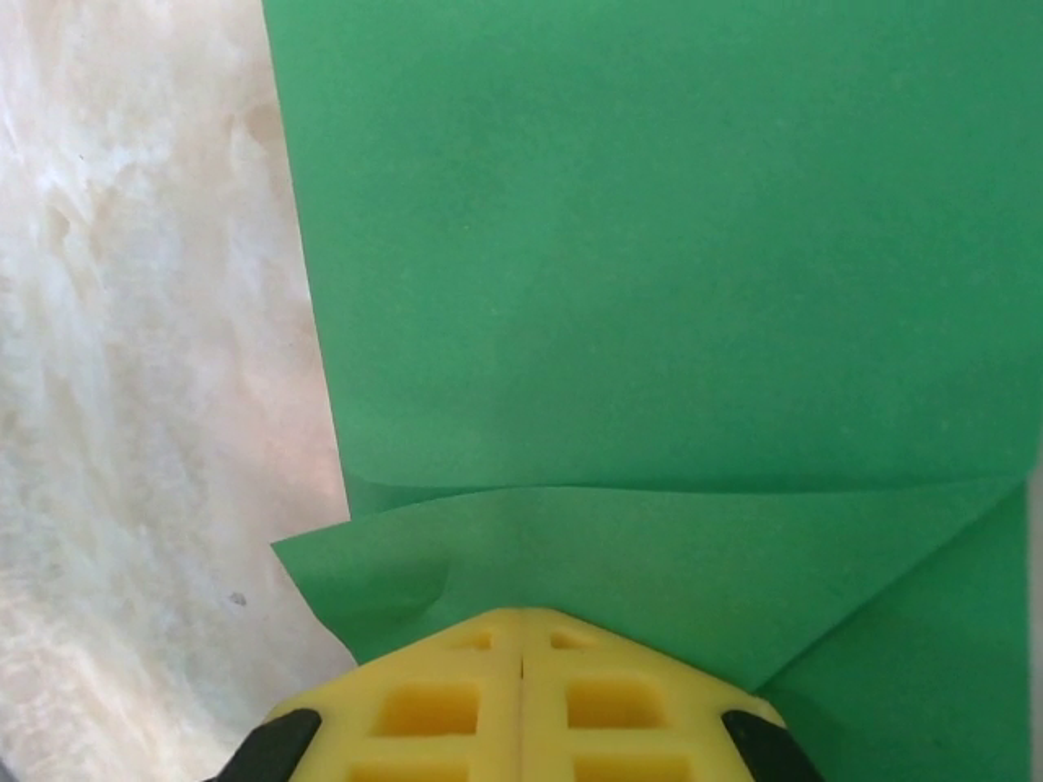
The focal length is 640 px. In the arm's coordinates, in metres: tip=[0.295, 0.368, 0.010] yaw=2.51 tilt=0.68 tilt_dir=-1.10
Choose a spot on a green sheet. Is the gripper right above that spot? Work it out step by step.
Green sheet: at (678, 276)
Going straight down, the gripper lands at: (537, 631)
Gap right in the picture: about 0.022 m
Gap up in the picture: about 0.052 m
Picture right, in the arm's axes = (cos(yaw), sin(yaw)) = (cos(2.51), sin(2.51)) = (-0.807, 0.590)
Picture up, in the arm's axes = (-sin(yaw), cos(yaw)) = (-0.590, -0.807)
Move = gap right * picture right + gap up * picture up = 0.022 * (-0.807, 0.590) + 0.052 * (-0.590, -0.807) = (-0.048, -0.029) m
New position = tip + move = (0.295, 0.368) + (-0.048, -0.029) = (0.247, 0.339) m
Distance to move = sqrt((-0.048)^2 + (-0.029)^2) = 0.056 m
Lined up (within 0.02 m)? 0.056 >= 0.02, so no
